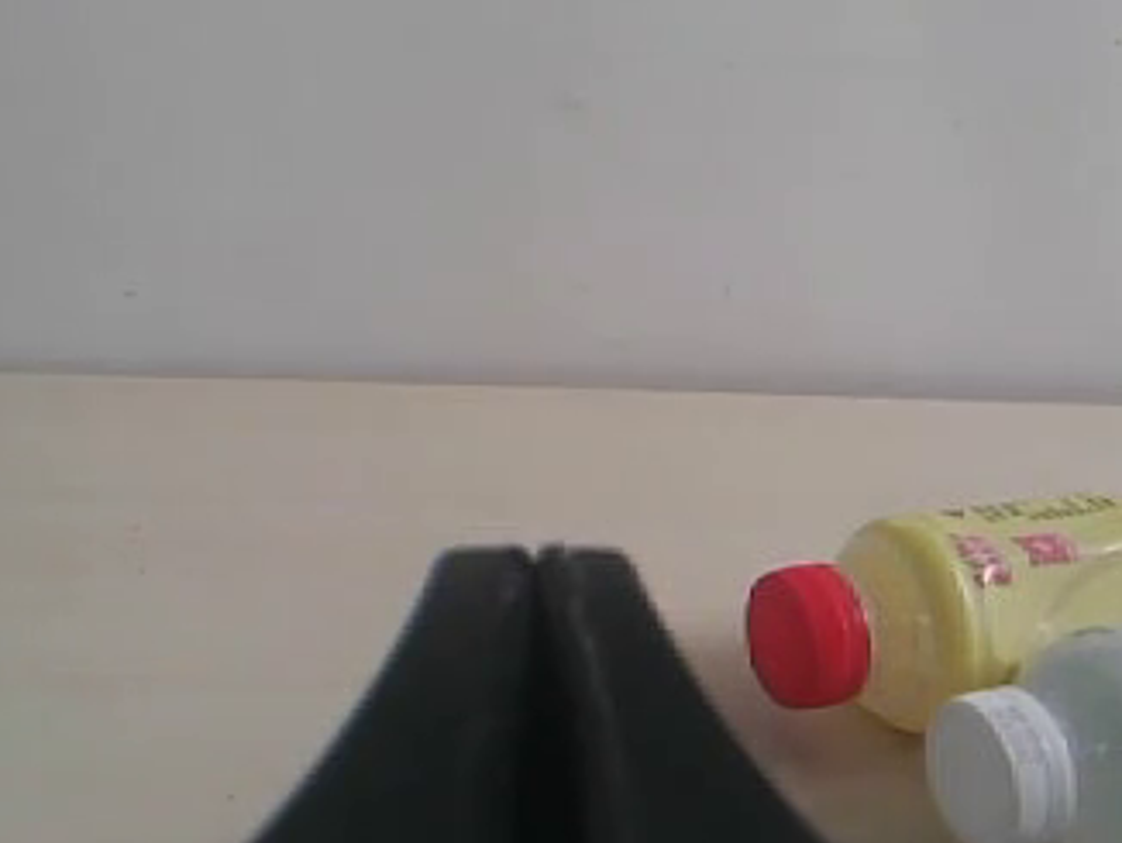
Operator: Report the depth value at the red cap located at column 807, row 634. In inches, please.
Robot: 19.3
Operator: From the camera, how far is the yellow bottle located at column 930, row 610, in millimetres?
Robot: 489
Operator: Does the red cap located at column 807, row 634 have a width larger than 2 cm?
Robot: yes
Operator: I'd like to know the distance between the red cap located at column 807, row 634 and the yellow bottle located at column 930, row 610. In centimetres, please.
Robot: 3.6
